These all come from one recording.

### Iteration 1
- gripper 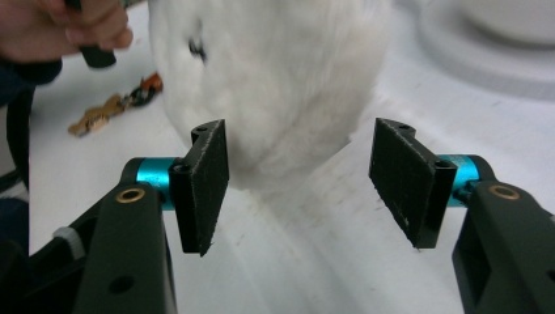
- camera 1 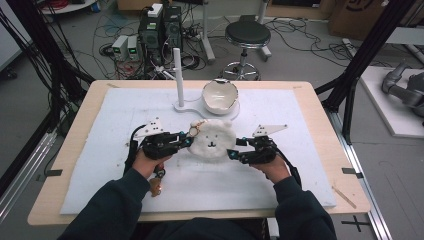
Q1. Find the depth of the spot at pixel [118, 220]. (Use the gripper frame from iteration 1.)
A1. 6.2 cm

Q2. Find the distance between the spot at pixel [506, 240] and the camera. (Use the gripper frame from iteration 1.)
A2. 5.7 cm


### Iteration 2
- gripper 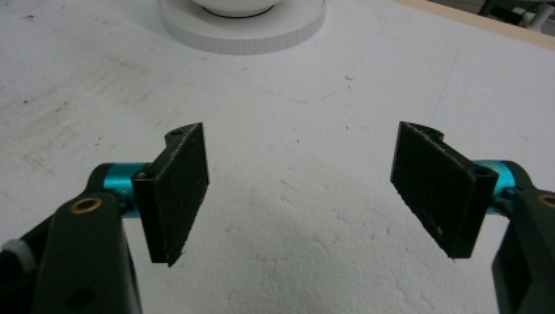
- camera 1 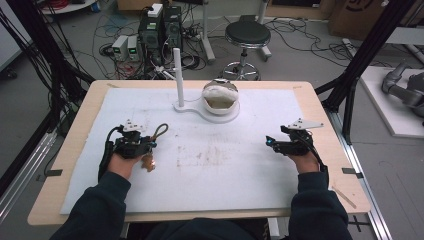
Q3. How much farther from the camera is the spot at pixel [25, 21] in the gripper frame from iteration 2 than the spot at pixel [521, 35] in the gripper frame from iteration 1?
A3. 8.9 cm

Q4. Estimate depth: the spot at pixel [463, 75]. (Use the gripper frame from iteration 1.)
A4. 20.0 cm

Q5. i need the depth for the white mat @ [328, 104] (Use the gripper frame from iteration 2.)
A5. 21.2 cm

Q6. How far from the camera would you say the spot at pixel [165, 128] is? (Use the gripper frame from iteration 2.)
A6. 19.4 cm

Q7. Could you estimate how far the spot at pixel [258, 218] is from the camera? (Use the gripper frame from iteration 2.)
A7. 15.7 cm

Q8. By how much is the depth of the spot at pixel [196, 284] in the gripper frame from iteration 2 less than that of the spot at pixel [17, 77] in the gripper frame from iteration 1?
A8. 10.3 cm

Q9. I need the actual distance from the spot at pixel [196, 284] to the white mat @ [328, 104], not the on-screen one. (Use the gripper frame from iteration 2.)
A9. 14.8 cm

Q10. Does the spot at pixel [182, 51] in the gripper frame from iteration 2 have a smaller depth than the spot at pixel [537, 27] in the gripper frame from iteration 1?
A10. No

